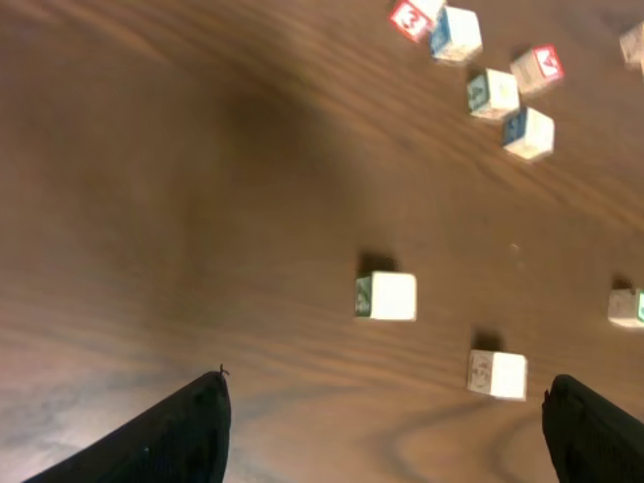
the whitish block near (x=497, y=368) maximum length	4 cm
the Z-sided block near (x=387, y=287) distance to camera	28 cm
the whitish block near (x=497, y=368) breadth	3 cm
